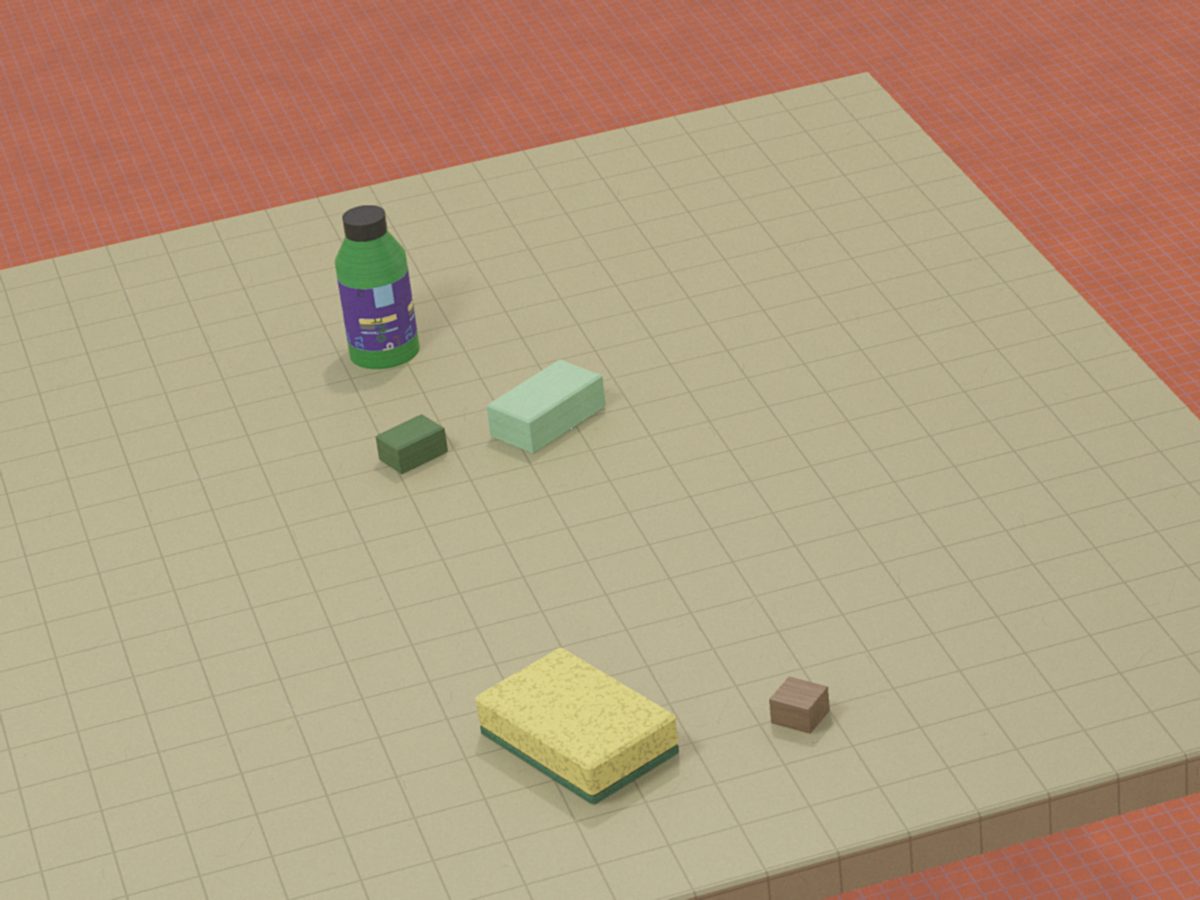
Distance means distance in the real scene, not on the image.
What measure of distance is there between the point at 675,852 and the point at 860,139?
0.861 m

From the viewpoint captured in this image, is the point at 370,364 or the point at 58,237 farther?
the point at 58,237

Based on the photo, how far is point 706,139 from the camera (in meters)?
2.528

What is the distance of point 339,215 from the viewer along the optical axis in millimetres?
2481

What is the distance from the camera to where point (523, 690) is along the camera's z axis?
6.190 ft

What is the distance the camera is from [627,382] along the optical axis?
2.226 m

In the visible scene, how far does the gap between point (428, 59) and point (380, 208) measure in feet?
6.902

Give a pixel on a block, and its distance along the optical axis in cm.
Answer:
(411,443), 214.8 cm

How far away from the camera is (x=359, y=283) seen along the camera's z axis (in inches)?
88.19

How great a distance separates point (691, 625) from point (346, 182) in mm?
2138

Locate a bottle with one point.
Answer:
[375, 292]

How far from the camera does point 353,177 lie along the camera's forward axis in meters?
4.044

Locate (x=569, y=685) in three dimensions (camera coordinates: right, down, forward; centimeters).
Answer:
(-1.8, 13.6, 188.7)

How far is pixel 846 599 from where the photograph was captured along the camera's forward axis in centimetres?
198.1

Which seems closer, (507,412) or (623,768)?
(623,768)

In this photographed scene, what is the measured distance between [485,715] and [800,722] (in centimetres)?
18.2

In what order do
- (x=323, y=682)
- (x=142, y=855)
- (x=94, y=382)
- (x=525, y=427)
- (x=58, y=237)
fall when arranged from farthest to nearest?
(x=58, y=237) > (x=94, y=382) > (x=525, y=427) > (x=323, y=682) > (x=142, y=855)

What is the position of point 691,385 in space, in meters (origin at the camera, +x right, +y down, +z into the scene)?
(0.062, -0.044, 2.214)

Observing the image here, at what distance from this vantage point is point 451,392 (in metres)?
2.238
